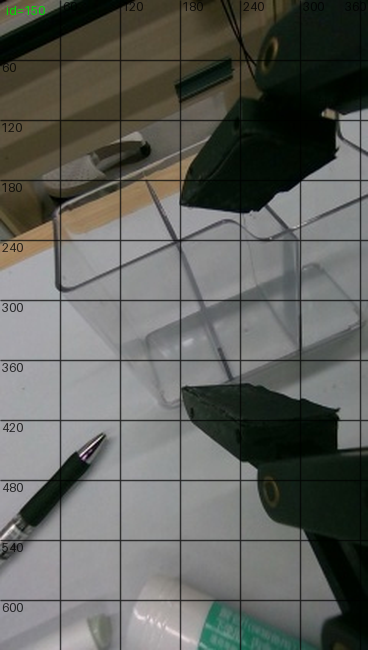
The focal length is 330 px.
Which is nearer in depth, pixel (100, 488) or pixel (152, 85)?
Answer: Pixel (100, 488)
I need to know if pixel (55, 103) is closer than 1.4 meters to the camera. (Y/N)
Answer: Y
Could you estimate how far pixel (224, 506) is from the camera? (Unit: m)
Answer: 0.151 meters
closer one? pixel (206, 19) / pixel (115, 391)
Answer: Pixel (115, 391)
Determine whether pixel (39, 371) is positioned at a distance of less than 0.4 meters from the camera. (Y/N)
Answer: Y
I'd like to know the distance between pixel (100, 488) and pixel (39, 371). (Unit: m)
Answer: 0.100 meters
